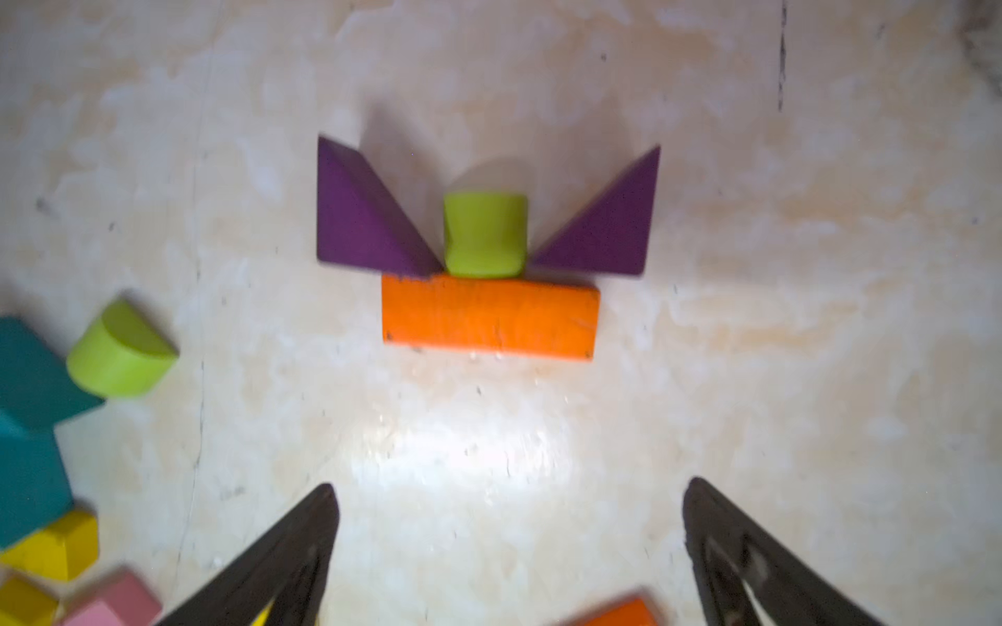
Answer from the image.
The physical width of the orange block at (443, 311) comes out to 1.1 in.
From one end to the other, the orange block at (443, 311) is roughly 3.5 in.
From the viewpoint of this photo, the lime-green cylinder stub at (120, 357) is 6.2 in away.
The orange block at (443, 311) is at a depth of 5.7 in.
